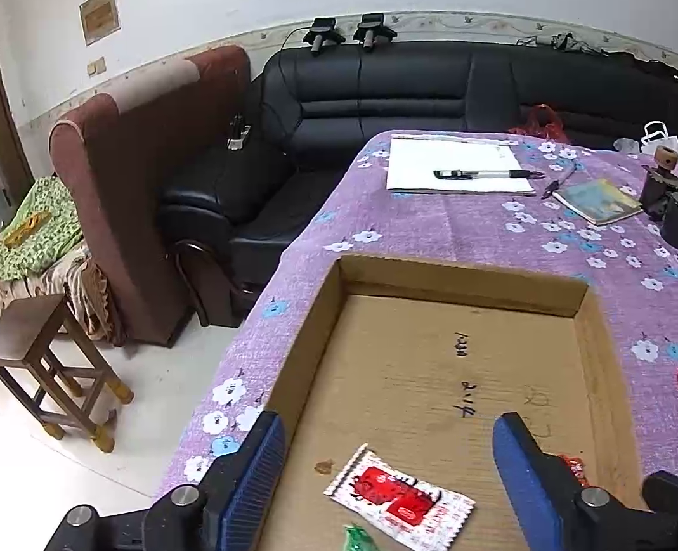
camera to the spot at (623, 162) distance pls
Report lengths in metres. About 0.505 metres
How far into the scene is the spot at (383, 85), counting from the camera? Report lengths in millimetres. About 1308 millimetres
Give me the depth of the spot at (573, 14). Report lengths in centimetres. About 111.9 centimetres
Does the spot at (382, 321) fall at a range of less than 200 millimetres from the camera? No
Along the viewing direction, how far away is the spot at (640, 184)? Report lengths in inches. About 17.5 inches
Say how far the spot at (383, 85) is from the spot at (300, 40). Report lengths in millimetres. About 511 millimetres
